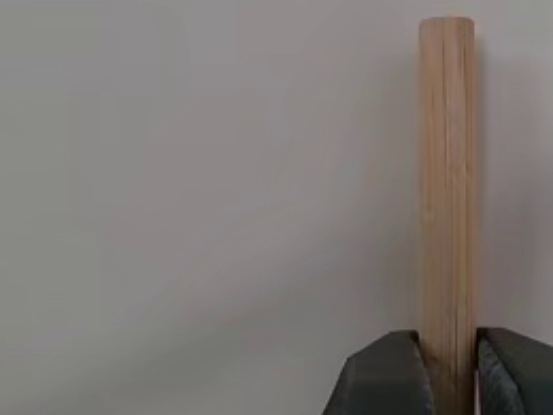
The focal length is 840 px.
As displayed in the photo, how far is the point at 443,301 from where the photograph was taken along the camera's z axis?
9.4cm

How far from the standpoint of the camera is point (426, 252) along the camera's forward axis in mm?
97

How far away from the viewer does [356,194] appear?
0.362ft

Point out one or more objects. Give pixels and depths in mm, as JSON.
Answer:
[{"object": "wooden chopstick", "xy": [447, 164], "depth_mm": 96}]

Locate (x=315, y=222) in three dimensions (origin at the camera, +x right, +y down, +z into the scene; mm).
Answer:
(5, 2, 111)

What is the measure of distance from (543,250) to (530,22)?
0.030 meters

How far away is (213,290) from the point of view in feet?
0.363

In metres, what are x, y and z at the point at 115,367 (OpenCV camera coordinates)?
(-0.021, 0.021, 0.111)

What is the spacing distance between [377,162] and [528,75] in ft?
0.076

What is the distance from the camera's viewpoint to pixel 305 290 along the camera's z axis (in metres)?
0.110

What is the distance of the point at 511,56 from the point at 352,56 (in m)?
0.021

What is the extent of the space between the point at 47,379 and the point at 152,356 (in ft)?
0.046

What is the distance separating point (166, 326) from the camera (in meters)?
0.111

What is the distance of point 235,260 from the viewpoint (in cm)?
11.1

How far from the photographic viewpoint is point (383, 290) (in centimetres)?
10.9
